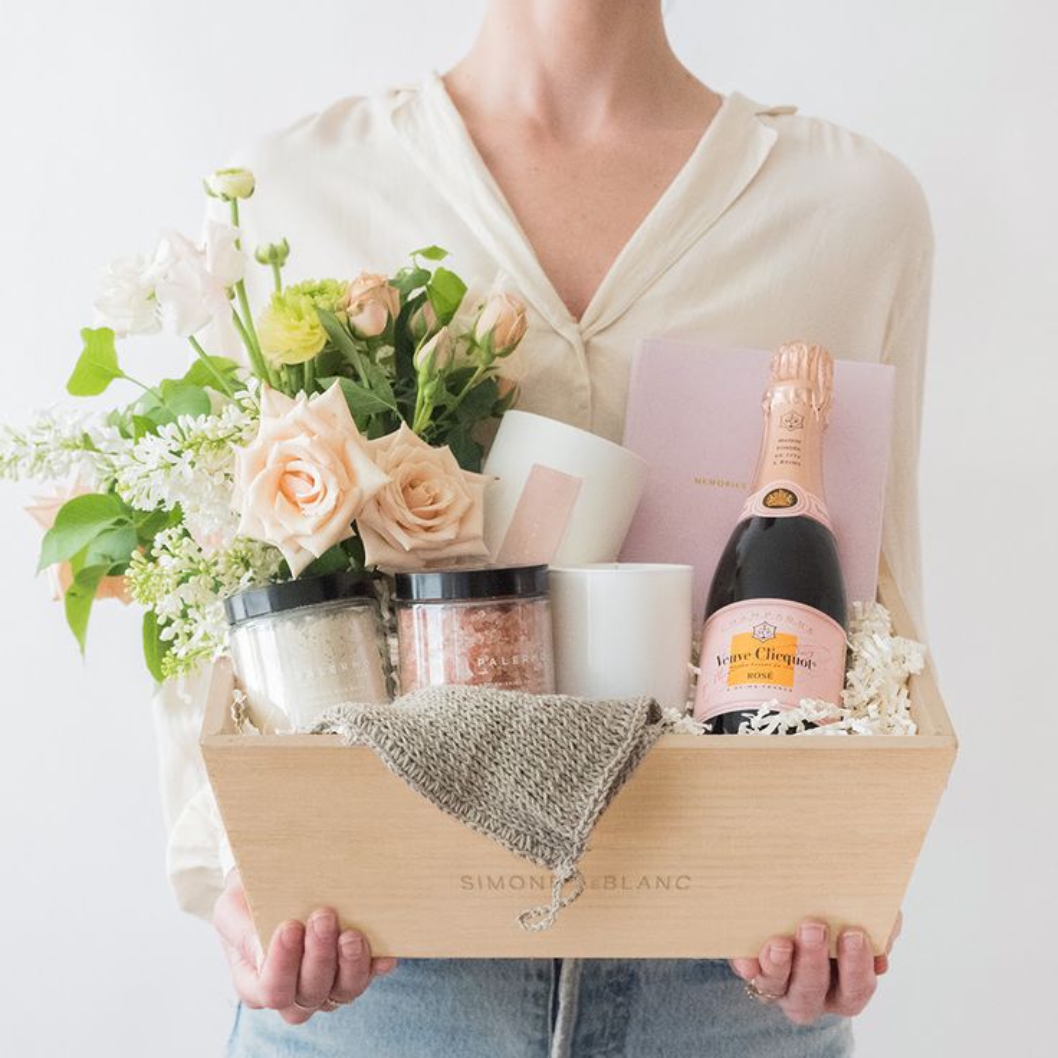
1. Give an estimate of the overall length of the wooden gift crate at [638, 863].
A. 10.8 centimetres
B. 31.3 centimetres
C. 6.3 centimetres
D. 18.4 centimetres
B.
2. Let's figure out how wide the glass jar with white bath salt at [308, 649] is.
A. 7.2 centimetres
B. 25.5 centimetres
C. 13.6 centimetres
A.
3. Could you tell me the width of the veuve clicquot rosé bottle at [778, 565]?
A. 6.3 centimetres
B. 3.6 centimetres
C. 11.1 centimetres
A.
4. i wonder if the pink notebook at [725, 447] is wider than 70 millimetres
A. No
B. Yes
B.
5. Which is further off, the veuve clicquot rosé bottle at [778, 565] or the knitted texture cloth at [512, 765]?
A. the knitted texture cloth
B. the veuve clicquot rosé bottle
B.
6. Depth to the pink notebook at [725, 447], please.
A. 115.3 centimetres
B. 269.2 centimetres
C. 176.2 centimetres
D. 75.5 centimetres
A.
